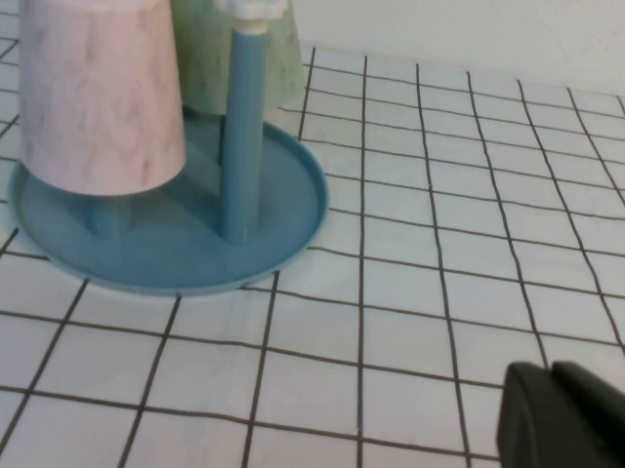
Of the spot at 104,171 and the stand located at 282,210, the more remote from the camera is the stand located at 282,210.
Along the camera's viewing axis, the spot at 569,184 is 448 mm out.
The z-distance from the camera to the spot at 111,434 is 250 mm.
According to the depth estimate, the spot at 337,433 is 265 mm from the camera.
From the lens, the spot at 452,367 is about 303 mm away.
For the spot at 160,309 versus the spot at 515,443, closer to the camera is the spot at 515,443.
